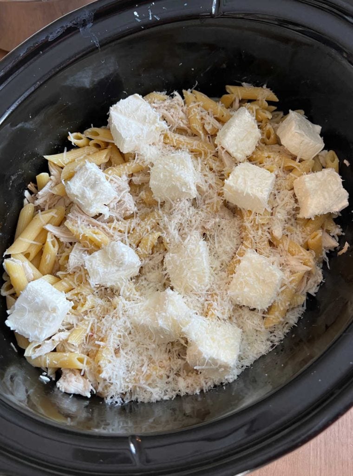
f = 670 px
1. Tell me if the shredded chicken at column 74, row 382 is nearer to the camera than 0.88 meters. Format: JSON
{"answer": true}
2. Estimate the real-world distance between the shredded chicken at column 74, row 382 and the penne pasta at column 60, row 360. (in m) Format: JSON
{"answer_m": 0.018}
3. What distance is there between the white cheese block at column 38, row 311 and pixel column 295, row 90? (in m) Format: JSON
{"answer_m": 0.242}
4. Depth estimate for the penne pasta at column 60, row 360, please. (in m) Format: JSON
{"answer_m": 0.441}
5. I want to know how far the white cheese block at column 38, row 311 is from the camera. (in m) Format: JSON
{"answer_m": 0.439}
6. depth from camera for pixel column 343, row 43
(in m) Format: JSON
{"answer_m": 0.442}
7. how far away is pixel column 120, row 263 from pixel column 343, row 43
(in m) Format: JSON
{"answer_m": 0.207}
